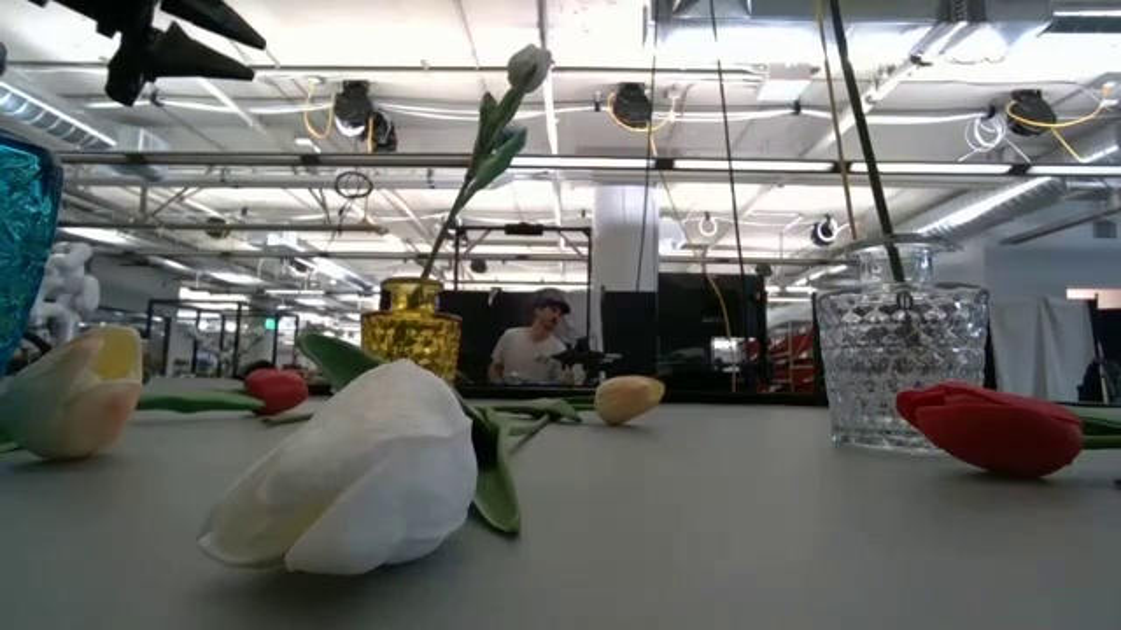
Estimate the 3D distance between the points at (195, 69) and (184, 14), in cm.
5.3
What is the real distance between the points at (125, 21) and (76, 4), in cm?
3.3
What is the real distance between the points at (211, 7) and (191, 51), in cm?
5.3
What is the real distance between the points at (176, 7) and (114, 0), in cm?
4.2
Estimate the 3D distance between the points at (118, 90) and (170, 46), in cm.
6.0
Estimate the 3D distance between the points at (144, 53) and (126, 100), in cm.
5.1
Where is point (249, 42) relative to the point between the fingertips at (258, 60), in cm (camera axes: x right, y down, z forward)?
0.4, -0.5, -2.2
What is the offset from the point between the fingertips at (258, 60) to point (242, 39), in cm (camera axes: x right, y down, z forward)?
0.1, -0.6, -2.7
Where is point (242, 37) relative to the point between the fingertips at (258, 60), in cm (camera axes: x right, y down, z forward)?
0.2, -0.6, -2.8
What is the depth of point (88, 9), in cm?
43.6
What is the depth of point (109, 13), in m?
0.437
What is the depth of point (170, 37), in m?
0.488
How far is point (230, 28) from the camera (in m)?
0.465
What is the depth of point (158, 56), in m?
0.472
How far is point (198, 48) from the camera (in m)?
0.498
